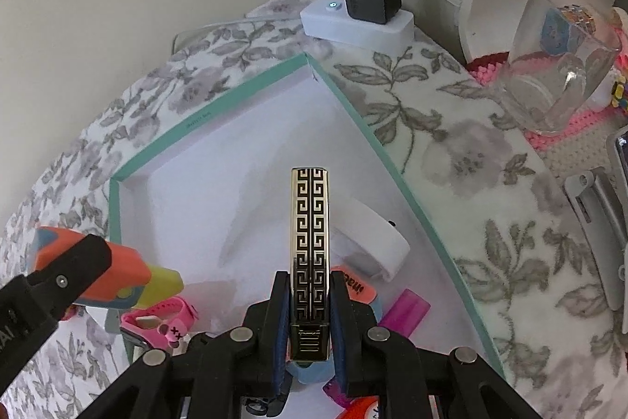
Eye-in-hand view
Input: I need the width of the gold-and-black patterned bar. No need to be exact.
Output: 15mm
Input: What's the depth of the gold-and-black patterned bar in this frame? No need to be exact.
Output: 119mm
